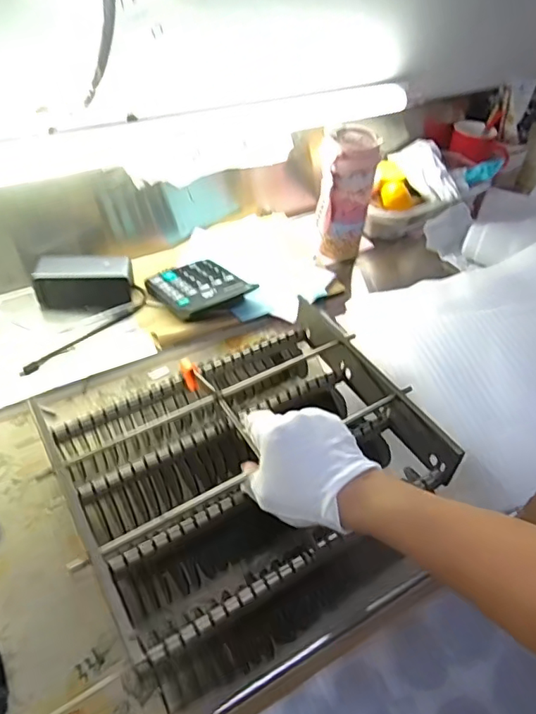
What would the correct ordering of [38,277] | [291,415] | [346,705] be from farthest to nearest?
[38,277], [346,705], [291,415]

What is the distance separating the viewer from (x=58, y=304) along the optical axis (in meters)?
0.730

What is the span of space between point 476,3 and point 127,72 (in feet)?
2.357

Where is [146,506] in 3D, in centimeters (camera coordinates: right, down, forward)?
(-11.1, 13.5, 48.7)

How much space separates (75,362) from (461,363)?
1.940 ft

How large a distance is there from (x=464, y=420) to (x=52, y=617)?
674 millimetres

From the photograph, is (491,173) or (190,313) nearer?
(190,313)

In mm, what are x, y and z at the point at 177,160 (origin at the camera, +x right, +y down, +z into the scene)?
(-142, -308, 817)

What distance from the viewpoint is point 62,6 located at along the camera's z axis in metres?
0.583

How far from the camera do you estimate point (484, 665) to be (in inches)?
19.92

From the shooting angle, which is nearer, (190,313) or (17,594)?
(17,594)

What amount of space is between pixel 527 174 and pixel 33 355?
3.326 feet

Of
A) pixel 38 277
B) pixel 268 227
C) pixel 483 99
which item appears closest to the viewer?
pixel 38 277

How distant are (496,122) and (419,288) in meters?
0.468

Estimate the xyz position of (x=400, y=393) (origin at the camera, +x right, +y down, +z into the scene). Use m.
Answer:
(0.126, 0.035, 0.505)

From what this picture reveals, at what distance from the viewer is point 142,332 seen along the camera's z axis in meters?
0.705

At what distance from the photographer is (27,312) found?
72.8 cm

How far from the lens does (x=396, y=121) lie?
979 mm

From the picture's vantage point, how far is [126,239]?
885 mm

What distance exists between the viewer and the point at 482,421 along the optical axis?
2.847 ft

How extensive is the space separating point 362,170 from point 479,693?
0.627m

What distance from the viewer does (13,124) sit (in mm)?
627

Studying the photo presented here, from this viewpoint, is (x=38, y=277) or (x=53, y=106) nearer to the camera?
(x=53, y=106)
